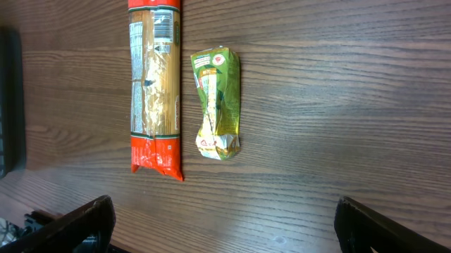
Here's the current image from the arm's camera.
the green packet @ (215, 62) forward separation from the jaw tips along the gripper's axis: 8.2 inches
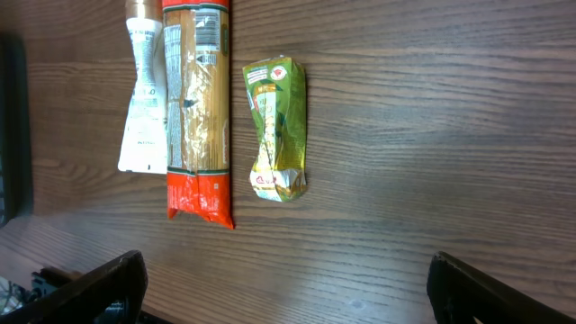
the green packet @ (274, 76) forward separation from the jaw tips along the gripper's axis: 8.2 inches
